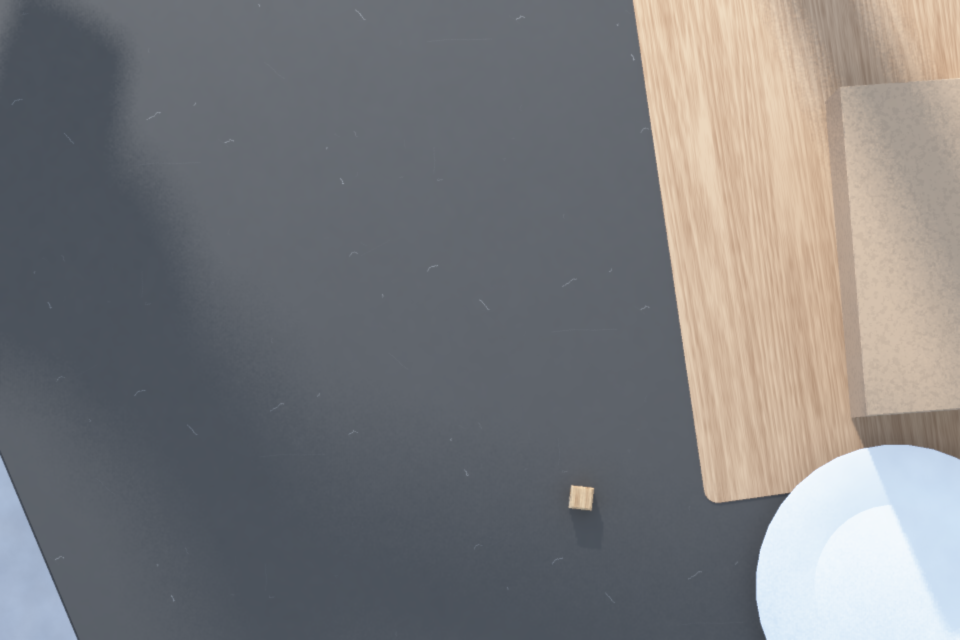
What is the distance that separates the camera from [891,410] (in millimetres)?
2144

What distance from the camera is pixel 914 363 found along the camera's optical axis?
7.040ft

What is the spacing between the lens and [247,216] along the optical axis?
2.244 m

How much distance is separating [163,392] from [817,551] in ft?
1.738

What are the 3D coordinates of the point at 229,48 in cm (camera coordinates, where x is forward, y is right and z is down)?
(225.1, -19.9, -21.5)

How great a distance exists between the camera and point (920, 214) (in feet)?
7.058

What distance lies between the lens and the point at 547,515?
87.92 inches

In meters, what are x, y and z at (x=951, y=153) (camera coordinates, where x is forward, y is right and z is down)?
(2.154, 0.358, -0.126)

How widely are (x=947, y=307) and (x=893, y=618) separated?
0.257m

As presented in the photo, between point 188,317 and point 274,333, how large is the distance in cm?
6.9

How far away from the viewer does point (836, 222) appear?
2.233 metres

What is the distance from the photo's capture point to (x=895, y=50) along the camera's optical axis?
225.1 cm

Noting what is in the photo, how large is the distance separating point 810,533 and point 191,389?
500mm

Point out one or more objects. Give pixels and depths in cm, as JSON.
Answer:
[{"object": "block", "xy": [581, 497], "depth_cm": 221.6}]

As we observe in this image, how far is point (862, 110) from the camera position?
2.155 metres
